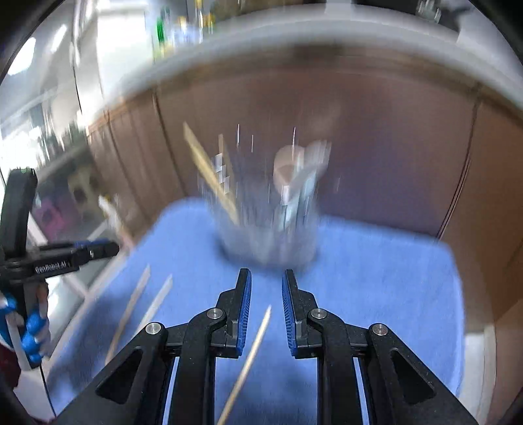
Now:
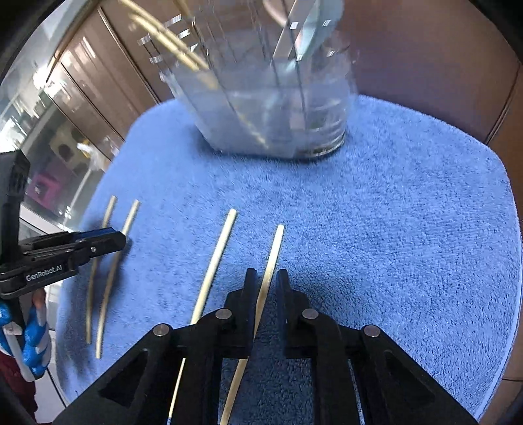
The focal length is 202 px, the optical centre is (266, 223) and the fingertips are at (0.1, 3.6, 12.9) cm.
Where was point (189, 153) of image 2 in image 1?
[212, 255]
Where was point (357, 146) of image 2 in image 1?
[324, 260]
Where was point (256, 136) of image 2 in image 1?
[259, 253]
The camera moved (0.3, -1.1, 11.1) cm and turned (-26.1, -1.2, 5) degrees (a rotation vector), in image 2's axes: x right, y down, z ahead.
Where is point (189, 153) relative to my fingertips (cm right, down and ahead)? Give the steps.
Same point in image 1: (212, 255)
Lens distortion: too large to triangulate
Depth by eye: about 20.4 cm
Right of the camera: about -8.6 cm
Down from the camera: about -7.7 cm
Offset = (right, down, depth) - fingertips = (-8.6, -7.7, 20.4) - (0.1, 3.6, 12.9) = (-8.7, -11.3, 7.5) cm
Between the fingers? no
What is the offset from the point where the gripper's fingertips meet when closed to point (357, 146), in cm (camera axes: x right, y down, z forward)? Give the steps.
Same point in image 1: (324, 260)
Lens distortion: too large to triangulate
Depth by eye: about 16.2 cm
Right of the camera: about 8.4 cm
Down from the camera: about -7.0 cm
Offset = (right, down, depth) - fingertips = (8.4, -7.0, 16.2) - (0.1, 3.6, 12.9) = (8.3, -10.6, 3.3) cm
Between the fingers? no
